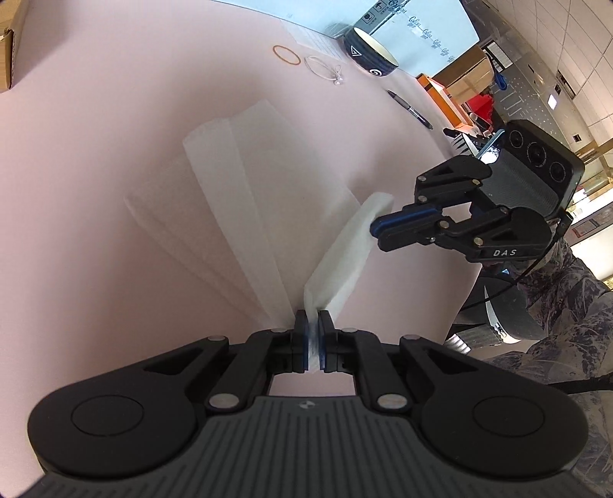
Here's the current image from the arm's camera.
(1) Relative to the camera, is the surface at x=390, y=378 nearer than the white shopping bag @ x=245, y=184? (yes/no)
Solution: yes
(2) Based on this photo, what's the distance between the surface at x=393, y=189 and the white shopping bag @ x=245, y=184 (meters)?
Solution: 0.187 m
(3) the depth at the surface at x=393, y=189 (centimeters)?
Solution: 31.0 cm
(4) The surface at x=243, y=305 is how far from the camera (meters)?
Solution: 0.154 m
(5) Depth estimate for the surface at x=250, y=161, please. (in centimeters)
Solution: 19.8 cm
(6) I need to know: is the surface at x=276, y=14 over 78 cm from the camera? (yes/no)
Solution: no
